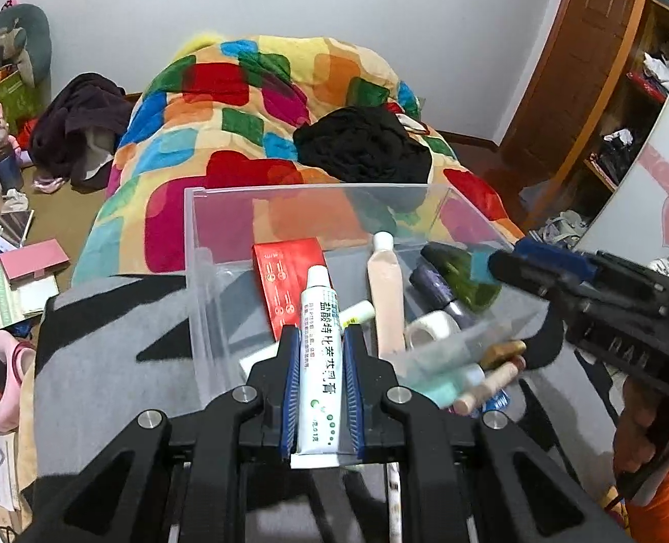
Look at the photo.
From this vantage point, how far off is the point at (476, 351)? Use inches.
I'd estimate 8.3in.
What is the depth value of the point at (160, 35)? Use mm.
That's 1011mm.
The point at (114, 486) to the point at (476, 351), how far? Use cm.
22.7cm or so.
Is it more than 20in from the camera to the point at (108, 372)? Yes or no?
No
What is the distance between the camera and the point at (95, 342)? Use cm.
17.8cm or so.
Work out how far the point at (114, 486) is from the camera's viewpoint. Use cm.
Maybe 4.4cm.
